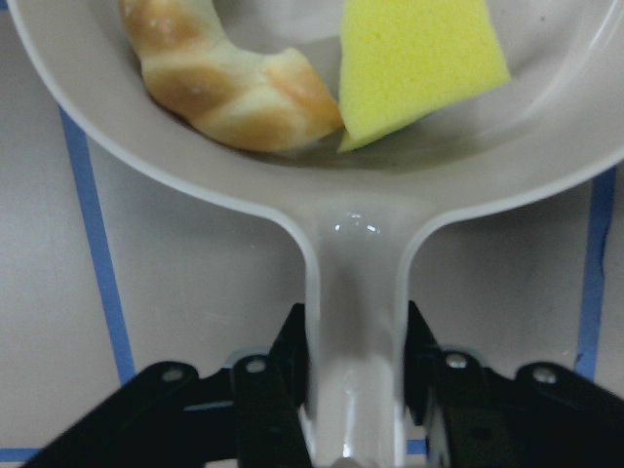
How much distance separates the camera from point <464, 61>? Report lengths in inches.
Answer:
5.6
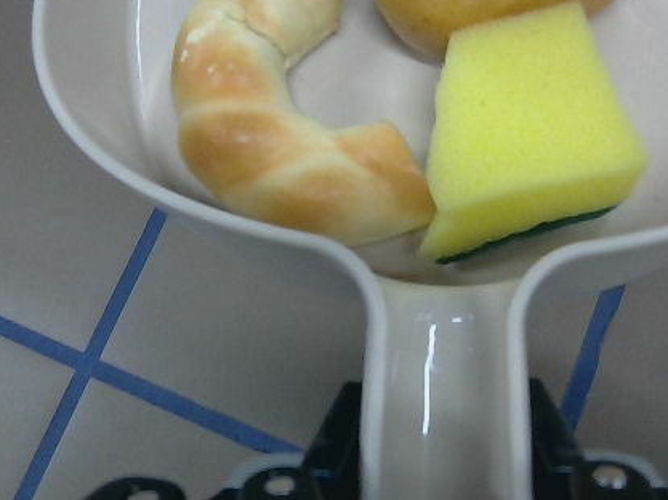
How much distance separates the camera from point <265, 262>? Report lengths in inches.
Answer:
6.4
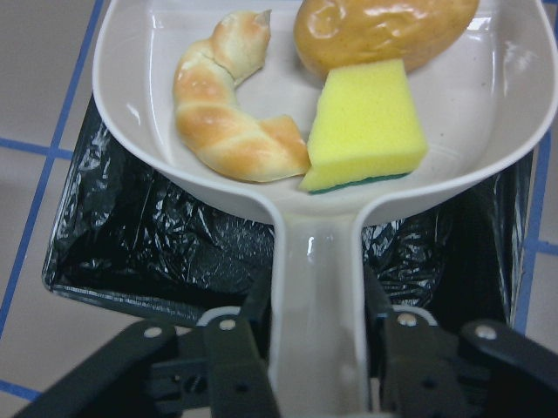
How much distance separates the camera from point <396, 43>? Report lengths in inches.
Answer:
7.2
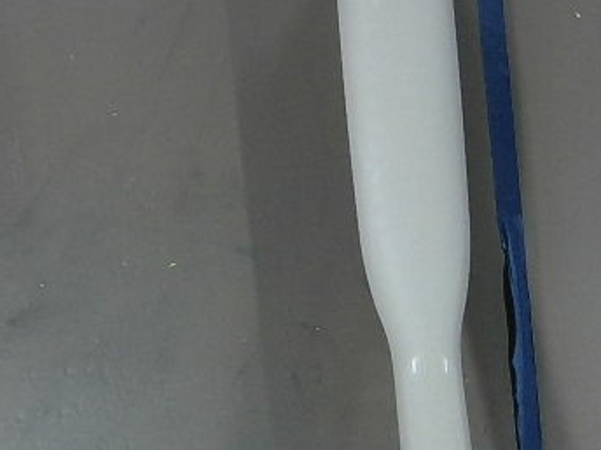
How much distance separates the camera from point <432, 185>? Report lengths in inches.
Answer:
10.6
